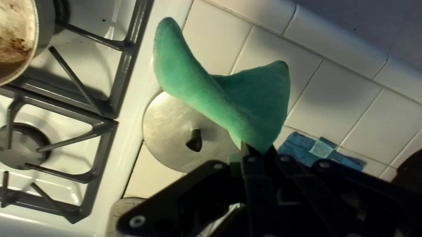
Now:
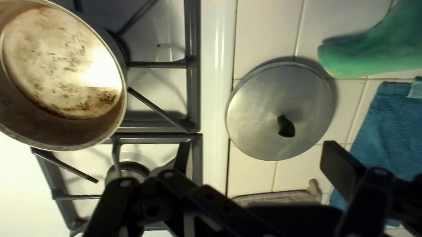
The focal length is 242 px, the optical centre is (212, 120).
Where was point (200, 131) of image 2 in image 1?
[117, 118]
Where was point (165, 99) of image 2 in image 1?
[93, 75]
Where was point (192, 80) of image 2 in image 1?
[124, 65]
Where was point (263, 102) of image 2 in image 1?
[184, 111]
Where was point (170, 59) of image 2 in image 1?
[110, 37]
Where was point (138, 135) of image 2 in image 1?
[47, 100]
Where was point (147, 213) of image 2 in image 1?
on the gripper
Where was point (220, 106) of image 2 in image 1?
[144, 101]
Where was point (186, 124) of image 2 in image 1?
[102, 106]
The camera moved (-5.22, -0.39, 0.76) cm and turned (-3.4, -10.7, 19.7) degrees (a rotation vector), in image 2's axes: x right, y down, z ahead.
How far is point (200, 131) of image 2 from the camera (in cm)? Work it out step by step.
In image 1: (117, 118)
Lens distortion: small
Without the rotation = (117, 118) rotated by (3.4, 10.7, -19.7) degrees = (168, 127)
Shift in x = 168 - 200 = -32 px
Pixels from centre = 168 - 212 = -44 px
Depth = (focal length × move right - pixels from centre × move ahead) / shift = (242 × (-5.22) - (-44) × 0.76) / (-32) = (-1263.24 - (-33.44)) / (-32) = -1229.8 / (-32) = 38.4 cm
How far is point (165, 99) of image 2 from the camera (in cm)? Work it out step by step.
In image 1: (93, 75)
Lens distortion: small
Without the rotation = (93, 75) rotated by (3.4, 10.7, -19.7) degrees = (134, 97)
Shift in x = 134 - 165 = -31 px
Pixels from centre = 134 - 212 = -78 px
Depth = (focal length × move right - pixels from centre × move ahead) / shift = (242 × (-5.22) - (-78) × 0.76) / (-31) = (-1263.24 - (-59.28)) / (-31) = -1203.96 / (-31) = 38.8 cm
